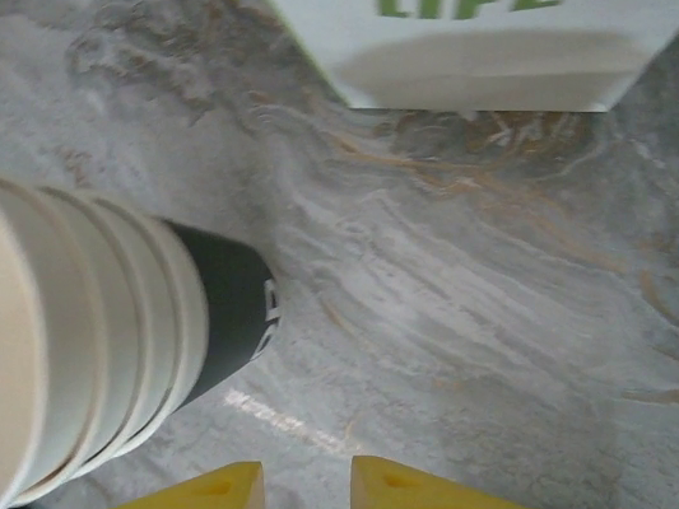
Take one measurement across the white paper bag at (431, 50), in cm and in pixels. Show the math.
Real span: about 10.8 cm
Endpoints: (302, 50), (661, 50)
Apparent span = 661 - 302 = 359 px
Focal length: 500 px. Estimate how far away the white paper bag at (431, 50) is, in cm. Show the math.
Distance = focal length * real span / apparent span = 500 * 10.8 / 359 = 15.0 cm
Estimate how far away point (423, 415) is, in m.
0.230
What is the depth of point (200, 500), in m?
0.074
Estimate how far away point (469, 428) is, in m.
0.223
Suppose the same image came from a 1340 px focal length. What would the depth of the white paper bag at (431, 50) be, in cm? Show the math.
Distance = focal length * real span / apparent span = 1340 * 10.8 / 359 = 40.3 cm
